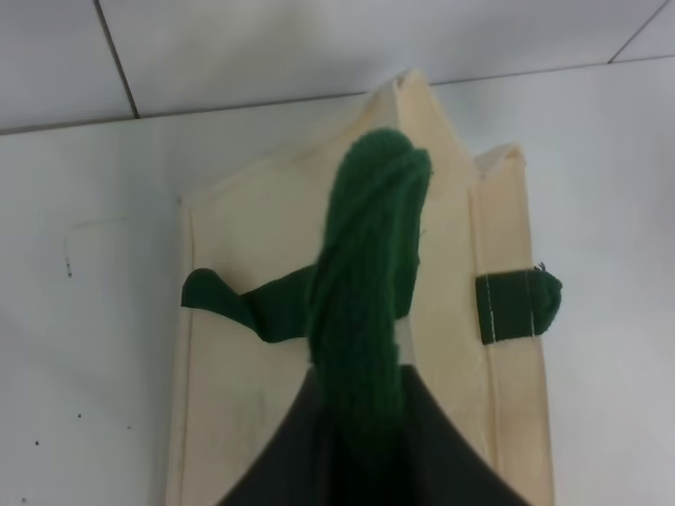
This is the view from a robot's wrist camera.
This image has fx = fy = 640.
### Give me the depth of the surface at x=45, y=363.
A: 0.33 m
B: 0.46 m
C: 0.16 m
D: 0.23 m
A

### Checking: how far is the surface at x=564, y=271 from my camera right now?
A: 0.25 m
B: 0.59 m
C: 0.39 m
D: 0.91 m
C

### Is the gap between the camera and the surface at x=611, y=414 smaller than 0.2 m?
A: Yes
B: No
B

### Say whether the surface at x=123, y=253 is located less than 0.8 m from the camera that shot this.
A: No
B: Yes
B

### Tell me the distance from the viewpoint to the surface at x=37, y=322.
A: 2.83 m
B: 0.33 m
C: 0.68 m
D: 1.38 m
B

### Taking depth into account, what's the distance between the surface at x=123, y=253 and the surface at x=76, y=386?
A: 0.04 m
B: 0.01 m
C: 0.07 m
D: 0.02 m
C

